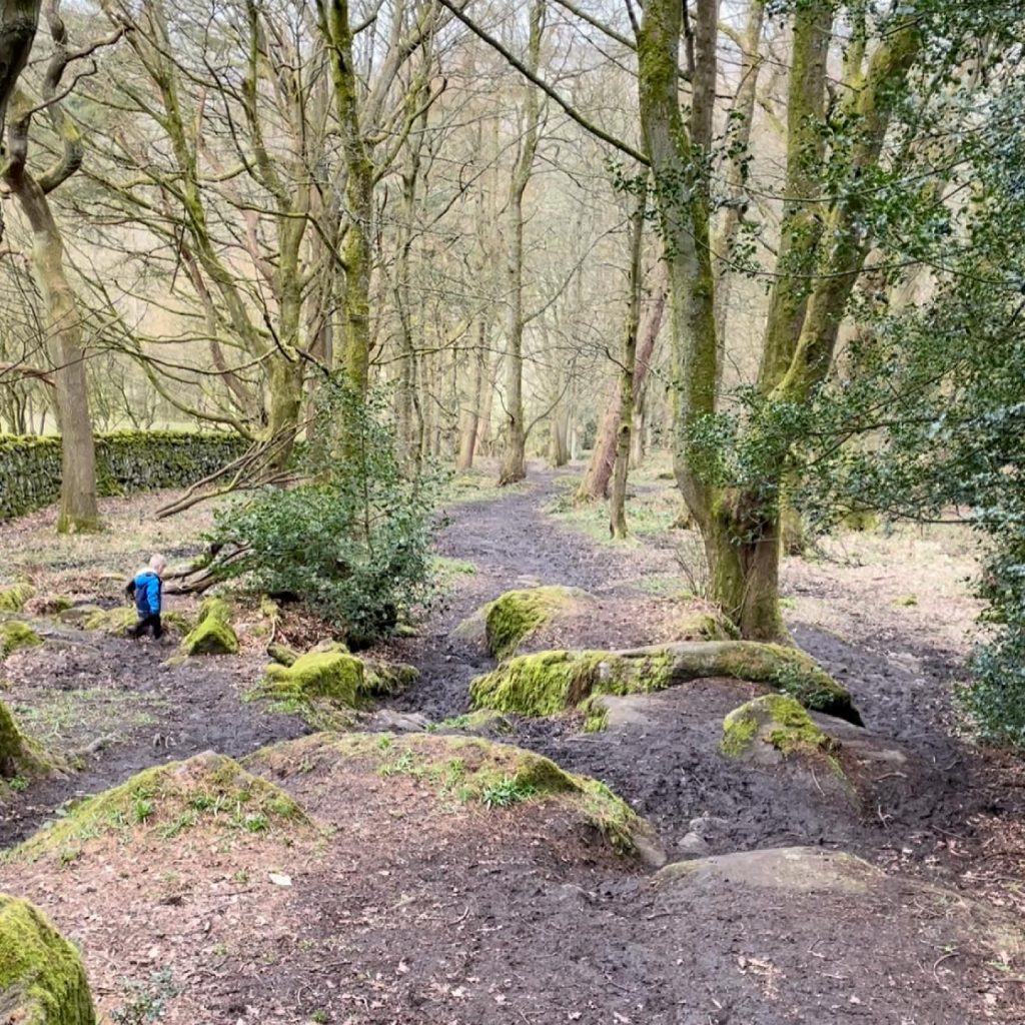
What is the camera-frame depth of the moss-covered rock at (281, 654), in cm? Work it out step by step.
Edge pixels: (267, 646), (297, 659)
Real span across the view ≈ 33.6 cm
Apparent span = √((297 - 267)² + (659 - 646)²) = 33 px
Focal length ≈ 820 px
Depth = focal length · real span / apparent span = 820 · 33.6 / 33 = 834.9 cm
